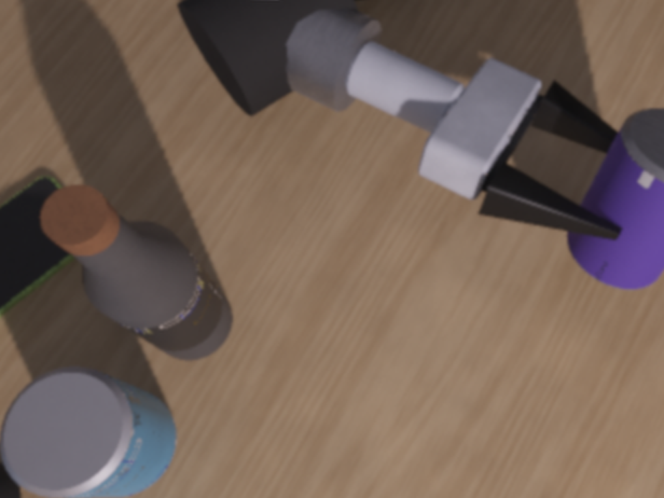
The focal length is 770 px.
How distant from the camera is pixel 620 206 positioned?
0.474 metres

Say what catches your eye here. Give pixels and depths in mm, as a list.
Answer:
- bottle [140, 275]: 431 mm
- can [86, 435]: 467 mm

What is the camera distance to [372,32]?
54.7 cm

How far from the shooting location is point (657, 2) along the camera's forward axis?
657 millimetres

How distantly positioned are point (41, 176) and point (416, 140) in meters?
0.296

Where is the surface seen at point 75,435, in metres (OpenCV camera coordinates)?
(-0.145, 0.107, 0.468)

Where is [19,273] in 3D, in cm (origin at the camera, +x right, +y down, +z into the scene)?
(-22.8, 1.8, 60.9)

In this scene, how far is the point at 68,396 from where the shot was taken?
47.5 cm

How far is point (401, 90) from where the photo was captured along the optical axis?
0.526m

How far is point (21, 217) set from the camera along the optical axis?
0.622 metres

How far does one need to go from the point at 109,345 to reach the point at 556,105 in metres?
0.371

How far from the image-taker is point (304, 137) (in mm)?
637

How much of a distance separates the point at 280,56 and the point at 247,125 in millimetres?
117

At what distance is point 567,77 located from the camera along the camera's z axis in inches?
25.18
